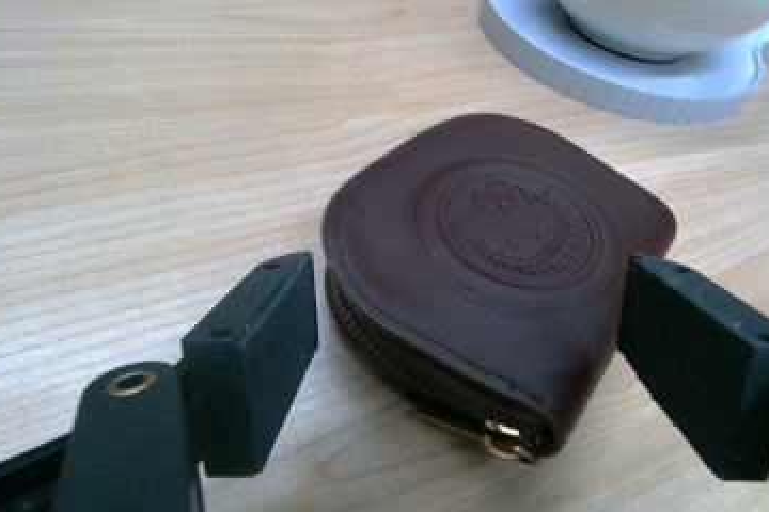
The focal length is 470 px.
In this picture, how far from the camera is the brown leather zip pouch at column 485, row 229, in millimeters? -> 132 millimeters
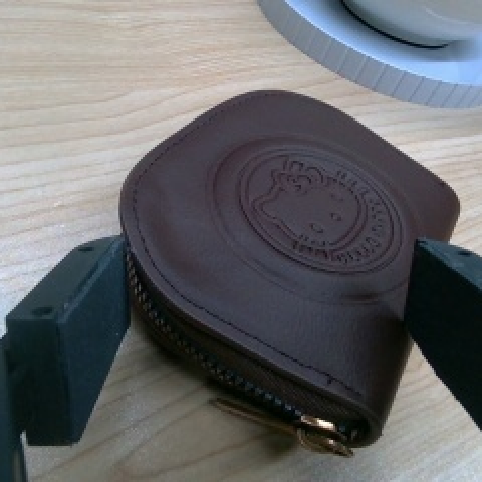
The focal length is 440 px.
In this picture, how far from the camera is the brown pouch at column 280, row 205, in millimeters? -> 121 millimeters
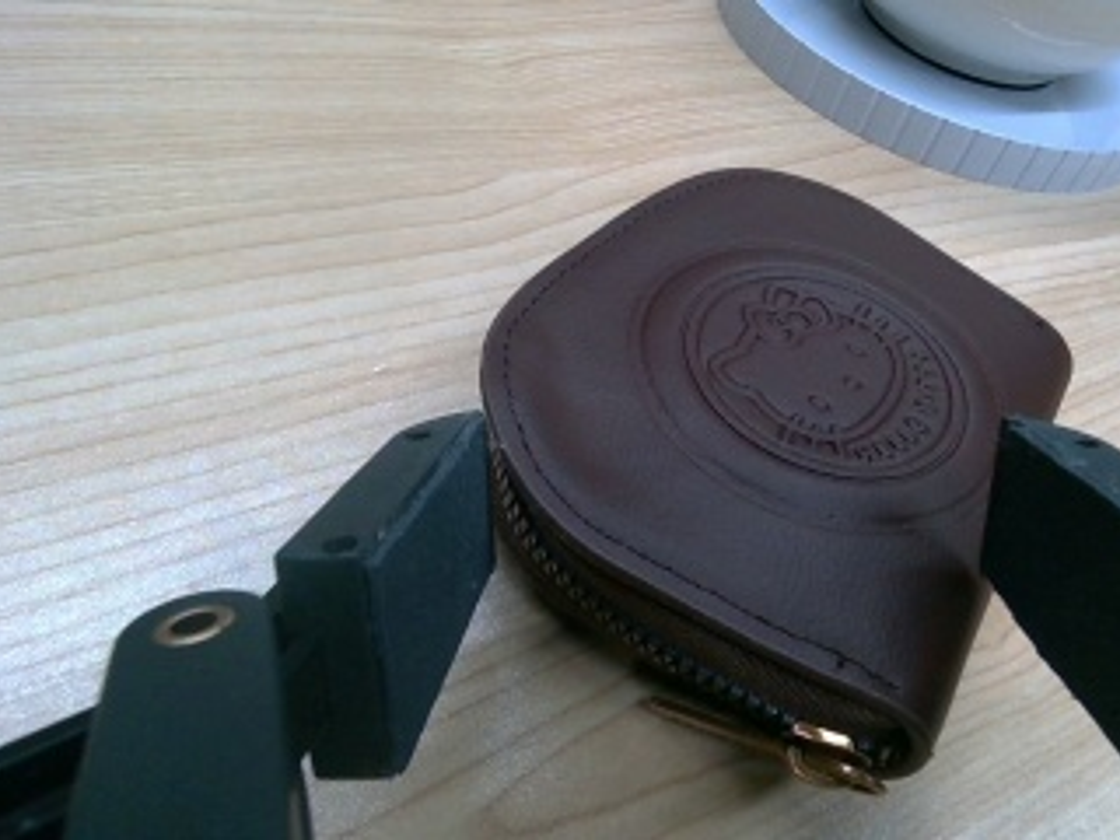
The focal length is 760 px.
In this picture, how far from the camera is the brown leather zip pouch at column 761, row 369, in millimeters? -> 123 millimeters
